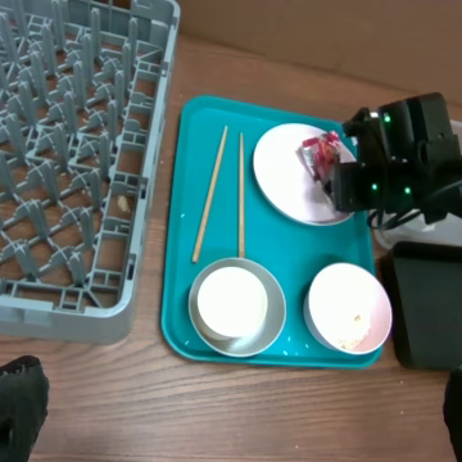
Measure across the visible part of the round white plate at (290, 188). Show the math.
True size ≈ 16.9 cm
Edges: (281, 126), (313, 224)
Apparent size = √((313 − 281)² + (224 − 126)²) = 103 px
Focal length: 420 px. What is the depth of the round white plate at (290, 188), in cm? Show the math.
Depth = focal length × true size ÷ apparent size = 420 × 16.9 ÷ 103 = 68.9 cm
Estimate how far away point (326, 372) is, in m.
0.55
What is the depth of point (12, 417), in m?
0.08
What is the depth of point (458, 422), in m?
0.09
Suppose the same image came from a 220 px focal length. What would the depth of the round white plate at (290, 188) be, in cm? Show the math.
Depth = focal length × true size ÷ apparent size = 220 × 16.9 ÷ 103 = 36.1 cm
